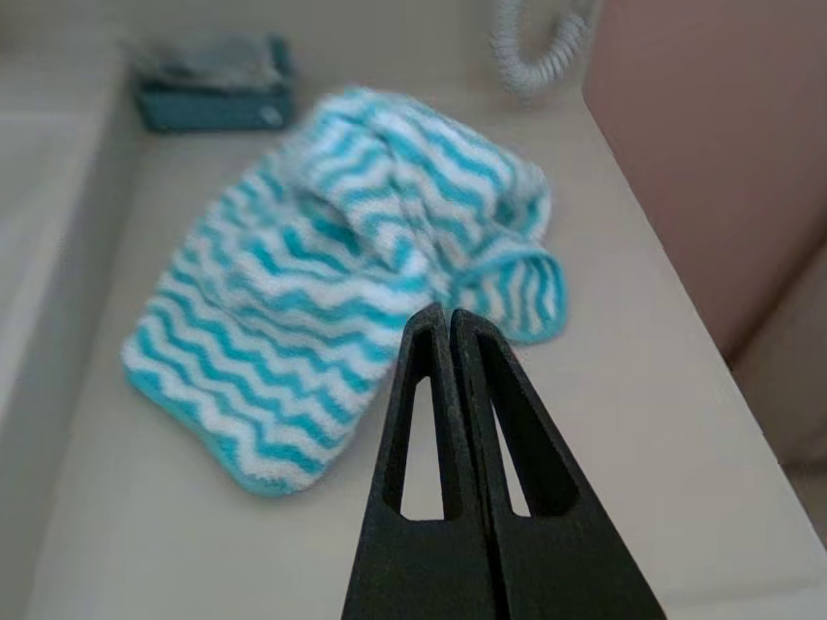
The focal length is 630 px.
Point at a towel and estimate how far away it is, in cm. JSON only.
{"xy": [382, 221], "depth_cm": 28.4}
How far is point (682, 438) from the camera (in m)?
0.336
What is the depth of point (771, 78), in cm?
51.5
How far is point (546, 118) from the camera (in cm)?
49.8
